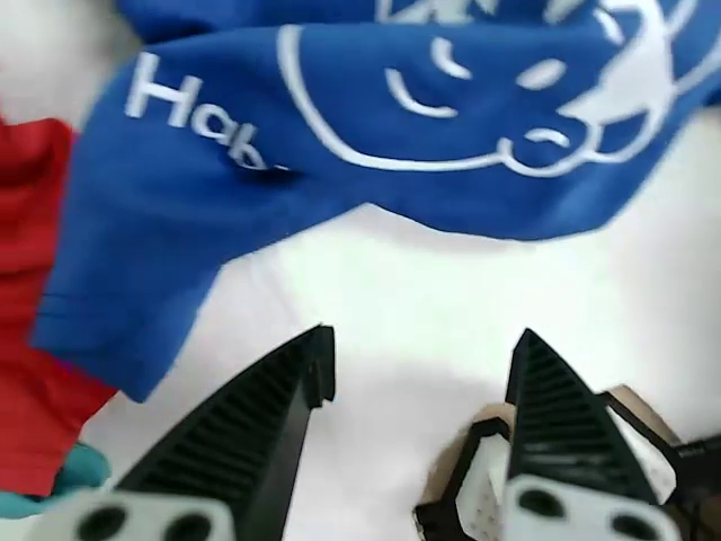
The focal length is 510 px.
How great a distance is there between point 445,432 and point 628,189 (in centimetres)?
14.3

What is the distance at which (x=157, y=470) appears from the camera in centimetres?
8.4

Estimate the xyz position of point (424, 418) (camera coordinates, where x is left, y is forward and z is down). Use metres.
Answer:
(-0.033, 0.257, 0.075)

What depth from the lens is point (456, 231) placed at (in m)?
0.211

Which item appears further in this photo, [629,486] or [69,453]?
[69,453]

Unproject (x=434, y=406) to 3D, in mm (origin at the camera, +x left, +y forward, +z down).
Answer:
(-37, 254, 68)

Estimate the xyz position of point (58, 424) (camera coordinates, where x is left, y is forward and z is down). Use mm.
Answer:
(134, 227, 68)

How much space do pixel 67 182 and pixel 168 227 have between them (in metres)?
0.037

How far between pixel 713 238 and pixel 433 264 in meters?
0.119

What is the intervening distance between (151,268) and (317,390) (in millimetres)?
100

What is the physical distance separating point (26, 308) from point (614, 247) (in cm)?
25.0

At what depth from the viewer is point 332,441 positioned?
0.859ft

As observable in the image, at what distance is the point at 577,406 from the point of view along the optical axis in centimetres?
9.6

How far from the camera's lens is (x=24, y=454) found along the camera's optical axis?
0.206 meters

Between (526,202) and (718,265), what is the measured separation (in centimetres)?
9.8

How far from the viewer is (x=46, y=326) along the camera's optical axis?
7.37 inches

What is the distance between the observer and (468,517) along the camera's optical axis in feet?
0.870

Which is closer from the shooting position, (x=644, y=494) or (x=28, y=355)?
(x=644, y=494)

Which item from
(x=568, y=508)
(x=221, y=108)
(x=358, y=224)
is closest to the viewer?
(x=568, y=508)

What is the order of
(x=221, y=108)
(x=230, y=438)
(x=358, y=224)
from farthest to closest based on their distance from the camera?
1. (x=358, y=224)
2. (x=221, y=108)
3. (x=230, y=438)

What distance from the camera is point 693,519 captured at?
0.280 meters

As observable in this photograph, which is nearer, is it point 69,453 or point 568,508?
point 568,508

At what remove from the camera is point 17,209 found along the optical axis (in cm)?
19.1
